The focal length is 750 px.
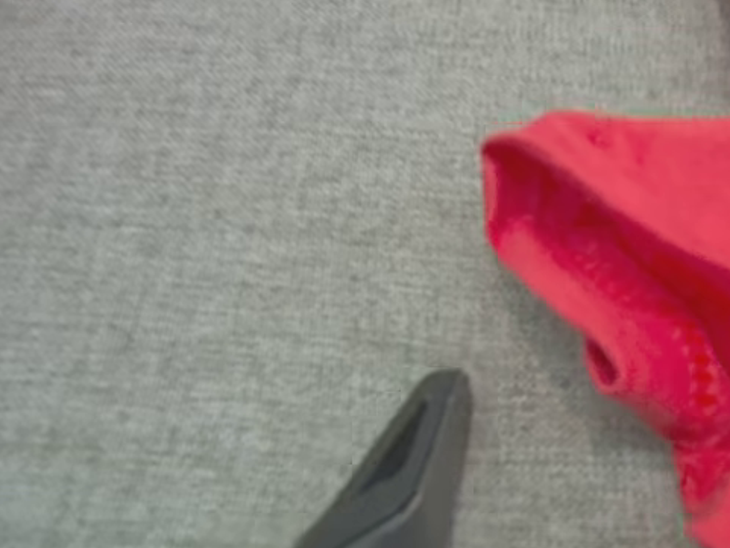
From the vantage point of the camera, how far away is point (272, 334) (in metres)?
0.106

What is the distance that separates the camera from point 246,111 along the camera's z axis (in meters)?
0.128

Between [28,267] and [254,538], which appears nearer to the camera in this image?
[254,538]

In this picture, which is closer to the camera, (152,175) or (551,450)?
(551,450)

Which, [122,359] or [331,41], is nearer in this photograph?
[122,359]

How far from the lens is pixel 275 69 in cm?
13.2

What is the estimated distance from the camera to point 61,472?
0.332 feet

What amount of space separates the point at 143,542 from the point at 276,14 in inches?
3.47

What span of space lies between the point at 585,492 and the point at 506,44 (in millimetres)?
78

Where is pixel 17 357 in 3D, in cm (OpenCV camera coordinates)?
(-4.3, 1.1, 11.1)

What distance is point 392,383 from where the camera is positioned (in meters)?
0.098

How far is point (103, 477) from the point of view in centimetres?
10.0

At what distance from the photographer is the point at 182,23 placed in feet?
0.464

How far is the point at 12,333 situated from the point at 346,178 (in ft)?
0.157

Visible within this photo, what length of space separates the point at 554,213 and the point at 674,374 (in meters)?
0.026

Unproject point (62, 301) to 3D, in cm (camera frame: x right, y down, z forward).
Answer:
(-3.9, 0.4, 11.5)

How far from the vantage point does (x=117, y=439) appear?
0.334 feet

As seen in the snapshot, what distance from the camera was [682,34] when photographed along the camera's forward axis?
0.124m

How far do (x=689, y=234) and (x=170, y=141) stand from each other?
80mm

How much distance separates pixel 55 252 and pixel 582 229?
7.3 cm

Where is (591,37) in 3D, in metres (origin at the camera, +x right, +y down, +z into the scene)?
(0.038, -0.041, 0.126)
